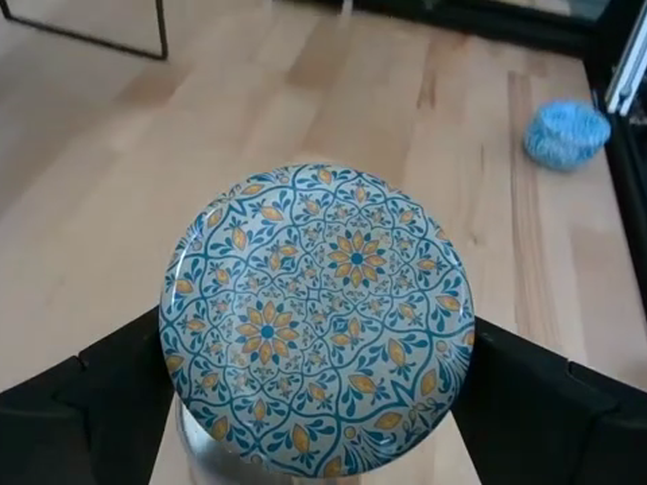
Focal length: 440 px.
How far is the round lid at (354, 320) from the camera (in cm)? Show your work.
Actual size ≈ 6.0 cm
Edge pixels: (159, 320), (473, 320)
Size in the image = 473 − 159 = 314 px
Depth = focal length × actual size ÷ size in the image = 440 × 6.0 ÷ 314 = 8.4 cm
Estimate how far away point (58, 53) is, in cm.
45.9
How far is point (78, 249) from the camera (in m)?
0.310
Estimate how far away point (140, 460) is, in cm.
8.0
